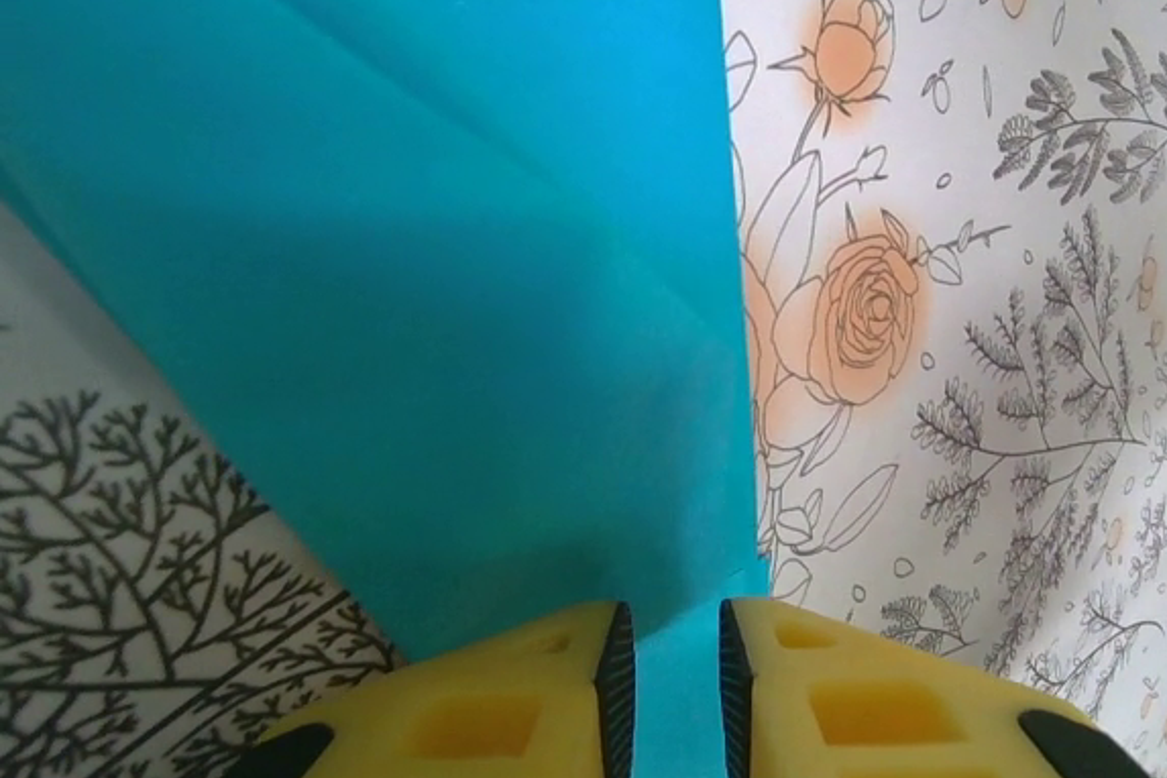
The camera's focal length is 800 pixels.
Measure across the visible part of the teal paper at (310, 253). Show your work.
Actual span ≈ 6.7 cm
Opposite edges: (60, 253), (736, 253)
Span in pixels = 736 − 60 = 676 px
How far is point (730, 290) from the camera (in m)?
0.099
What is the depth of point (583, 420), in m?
0.087
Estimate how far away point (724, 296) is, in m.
0.099
